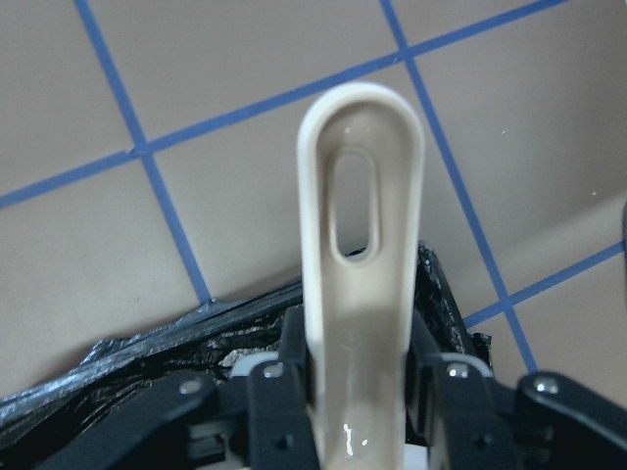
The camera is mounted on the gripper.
> Which one's further back, the surface at 329,327 or the surface at 103,125?
surface at 103,125
> How much is the distance from the surface at 492,272 to the surface at 56,132, in mm?
382
> Depth estimate for the surface at 506,375, please. In mm, please.
397
> Of the surface at 45,158 and the surface at 354,43, which has the smaller depth?
surface at 45,158
